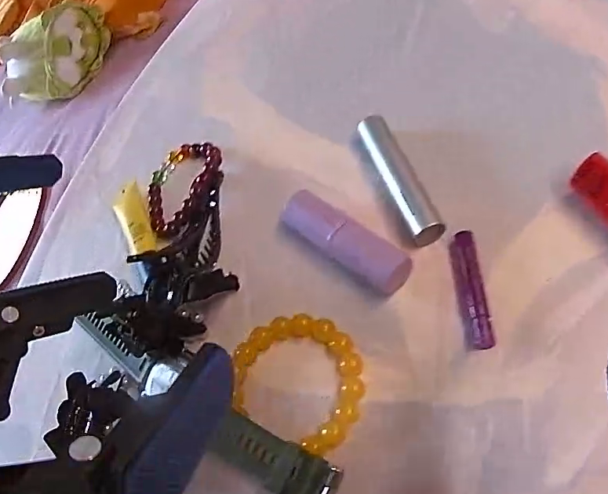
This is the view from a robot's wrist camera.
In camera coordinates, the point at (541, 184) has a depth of 231 millimeters.
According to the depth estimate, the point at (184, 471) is 92 millimeters from the camera.
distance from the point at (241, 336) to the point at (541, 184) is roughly 182 millimeters
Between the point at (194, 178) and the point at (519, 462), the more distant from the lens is the point at (194, 178).
